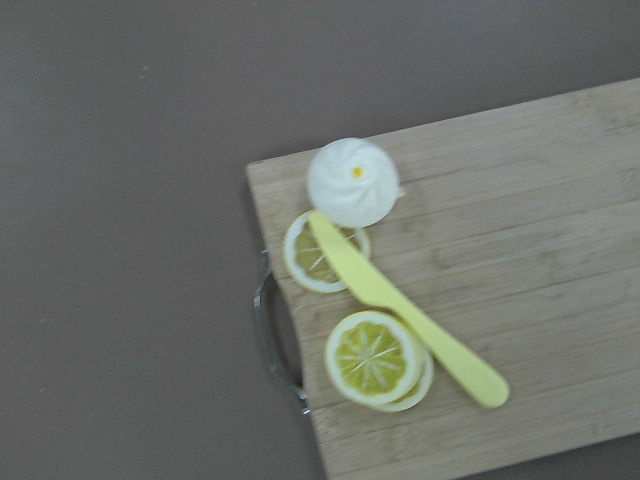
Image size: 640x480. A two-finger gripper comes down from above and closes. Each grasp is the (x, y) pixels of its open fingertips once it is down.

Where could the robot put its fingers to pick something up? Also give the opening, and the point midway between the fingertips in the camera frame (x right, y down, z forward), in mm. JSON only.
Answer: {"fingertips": [[294, 170], [408, 204]], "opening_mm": 80, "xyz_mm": [21, -37, 312]}

